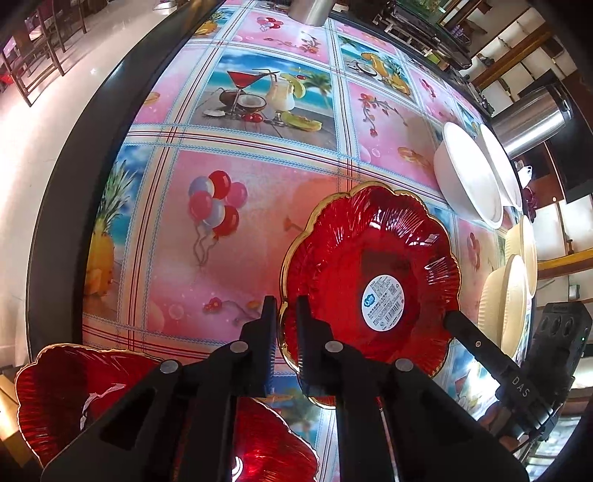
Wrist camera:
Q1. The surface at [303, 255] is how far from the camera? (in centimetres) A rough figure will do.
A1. Estimated at 13 cm.

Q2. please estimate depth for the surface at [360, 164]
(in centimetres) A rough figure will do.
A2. Maybe 18 cm.

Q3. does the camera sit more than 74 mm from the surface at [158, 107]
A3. yes

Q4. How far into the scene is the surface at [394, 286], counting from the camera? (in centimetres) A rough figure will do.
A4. 16 cm or so.

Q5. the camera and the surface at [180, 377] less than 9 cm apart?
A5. yes

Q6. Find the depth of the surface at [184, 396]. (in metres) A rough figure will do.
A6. It's about 0.06 m away.

